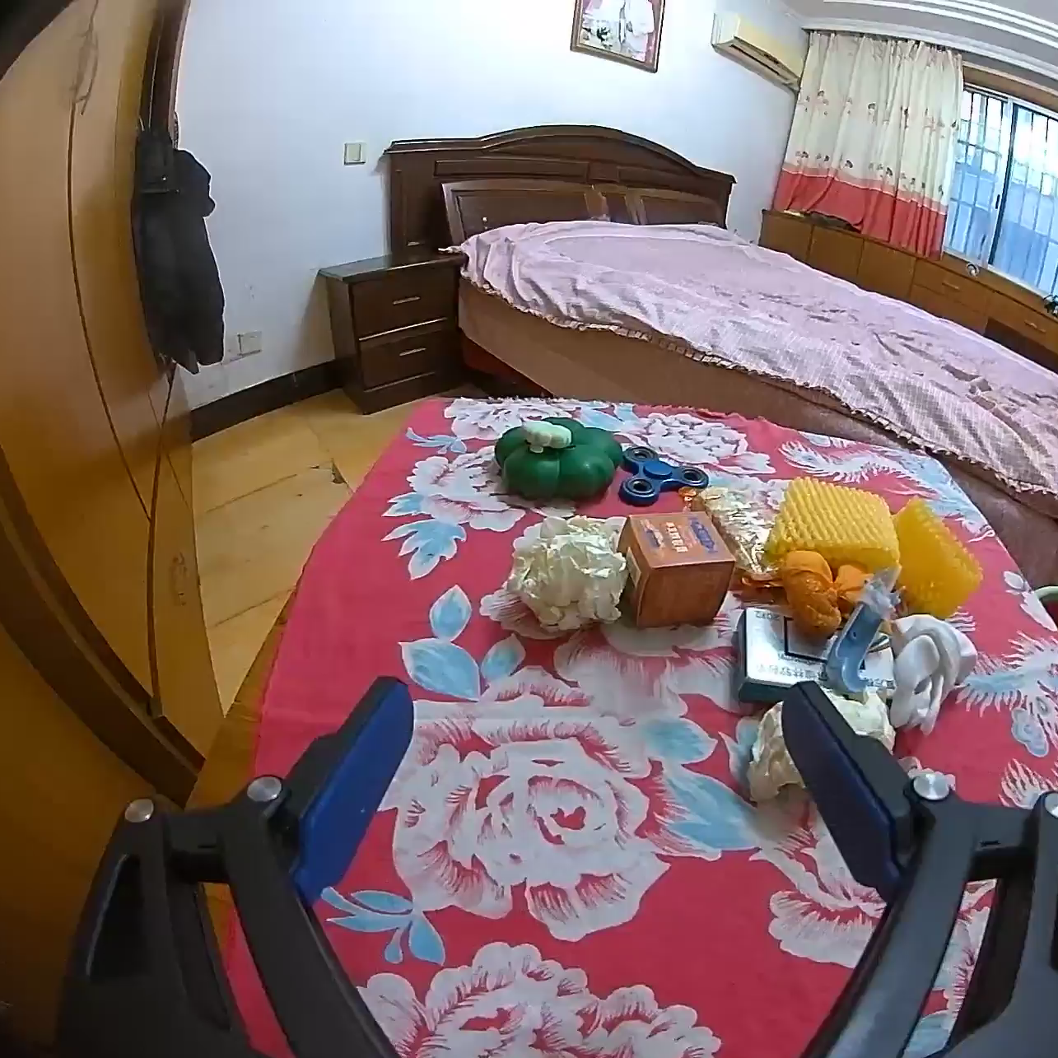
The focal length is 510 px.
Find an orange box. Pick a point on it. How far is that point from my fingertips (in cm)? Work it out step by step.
Where the fingertips would meet: at (599, 677), depth ≈ 13.1 cm
Orange box: at (677, 555), depth ≈ 25.3 cm
Ahead = object depth - fingertip depth = 25.3 - 13.1 = 12.2 cm
Right of the fingertips ≈ 3.9 cm
Down from the fingertips ≈ -3.0 cm
Straight-line distance = √(ahead² + right² + down²) = √(12.2² + 3.9² + (-3.0)²) = 13.2 cm
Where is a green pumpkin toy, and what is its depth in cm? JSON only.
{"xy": [548, 459], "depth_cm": 35.0}
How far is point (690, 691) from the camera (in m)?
0.244
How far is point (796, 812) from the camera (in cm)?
19.3
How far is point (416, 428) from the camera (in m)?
0.432
